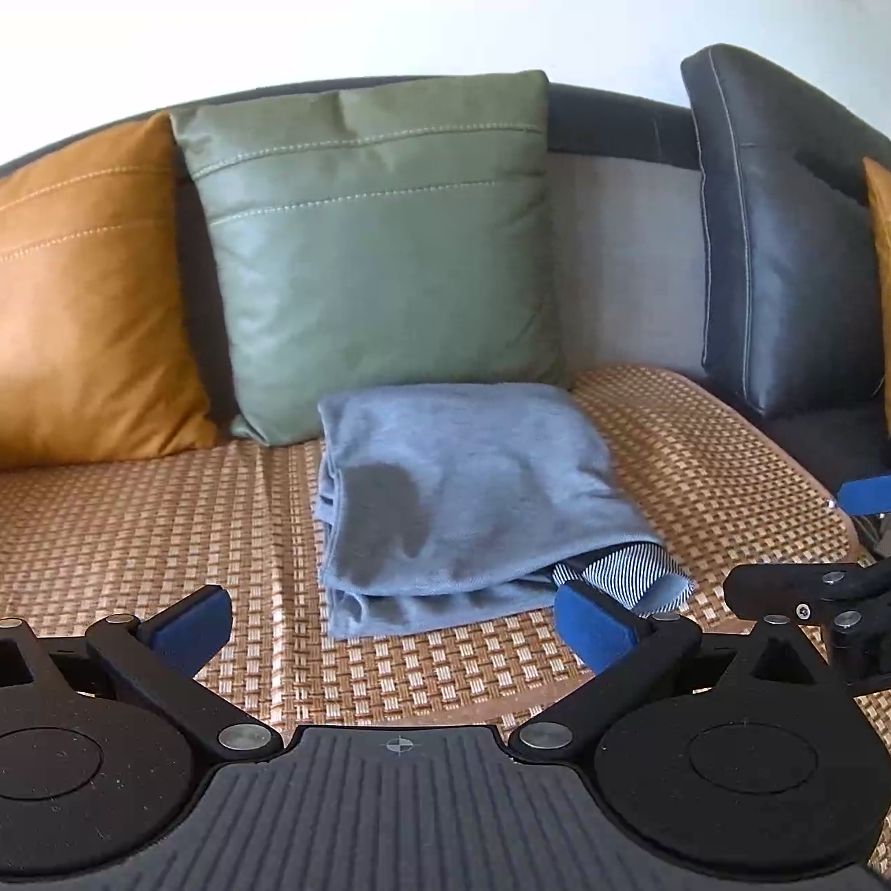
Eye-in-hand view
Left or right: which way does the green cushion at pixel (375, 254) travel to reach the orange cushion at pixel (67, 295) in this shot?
Left
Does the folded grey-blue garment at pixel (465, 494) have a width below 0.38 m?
Yes
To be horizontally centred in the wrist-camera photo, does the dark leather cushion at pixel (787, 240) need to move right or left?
Left
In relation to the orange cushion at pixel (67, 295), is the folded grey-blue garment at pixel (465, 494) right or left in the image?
Right
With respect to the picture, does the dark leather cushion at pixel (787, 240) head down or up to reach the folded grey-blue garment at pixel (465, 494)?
Down
